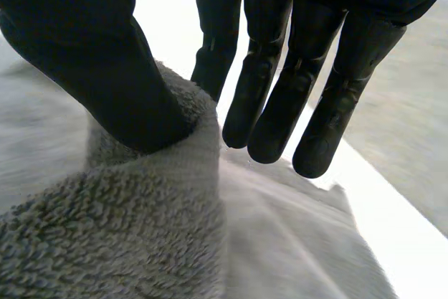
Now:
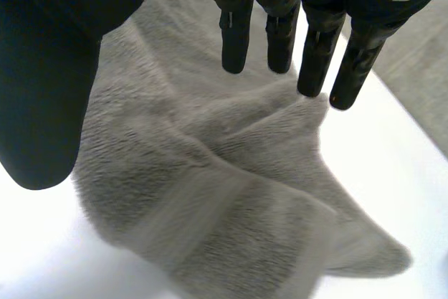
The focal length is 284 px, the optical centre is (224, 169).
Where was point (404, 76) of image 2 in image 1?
[443, 205]
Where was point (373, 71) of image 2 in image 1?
[403, 197]
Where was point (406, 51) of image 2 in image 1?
[440, 178]
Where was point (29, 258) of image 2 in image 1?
out of view
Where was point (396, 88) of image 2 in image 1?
[436, 218]
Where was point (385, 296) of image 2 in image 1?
out of view
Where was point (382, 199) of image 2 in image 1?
out of view
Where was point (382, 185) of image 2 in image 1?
out of view
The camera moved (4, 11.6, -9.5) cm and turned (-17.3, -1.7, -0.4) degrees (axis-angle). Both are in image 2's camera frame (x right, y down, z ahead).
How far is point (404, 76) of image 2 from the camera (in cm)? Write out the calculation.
Match in image 1: (443, 205)
Lens distortion: small
Corrected for the turn = (443, 205) rotated by (17.3, 1.7, 0.4) degrees = (458, 120)
Shift in x = 458 − 404 = 54 px
Pixels from centre = 458 − 224 = 234 px
Depth = (focal length × move right − pixels from centre × move ahead) / shift = (284 × 4 − 234 × (-9.5)) / 54 = (1136 − (-2223)) / 54 = 3359 / 54 = 62.2 cm
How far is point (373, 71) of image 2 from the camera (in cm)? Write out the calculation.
Match in image 1: (403, 197)
Lens distortion: small
Corrected for the turn = (403, 197) rotated by (17.3, 1.7, 0.4) degrees = (418, 111)
Shift in x = 418 − 373 = 45 px
Pixels from centre = 418 − 224 = 194 px
Depth = (focal length × move right − pixels from centre × move ahead) / shift = (284 × 4 − 194 × (-9.5)) / 45 = (1136 − (-1843)) / 45 = 2979 / 45 = 66.2 cm
